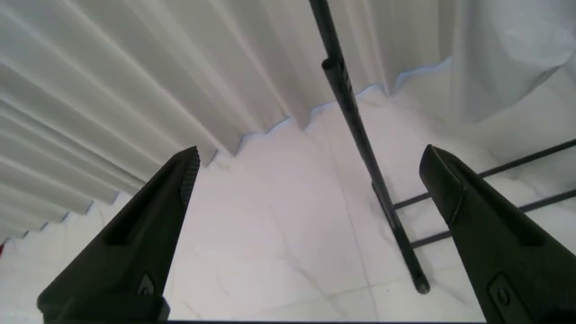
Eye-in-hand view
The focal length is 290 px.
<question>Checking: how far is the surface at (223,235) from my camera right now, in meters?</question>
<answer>1.244</answer>
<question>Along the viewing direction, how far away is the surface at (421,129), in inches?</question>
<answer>44.1</answer>
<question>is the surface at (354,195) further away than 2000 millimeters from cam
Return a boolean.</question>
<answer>False</answer>
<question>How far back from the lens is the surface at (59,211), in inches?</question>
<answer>67.6</answer>
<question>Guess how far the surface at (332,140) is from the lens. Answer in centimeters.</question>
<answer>126.5</answer>
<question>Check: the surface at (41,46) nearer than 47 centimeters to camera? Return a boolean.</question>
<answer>False</answer>
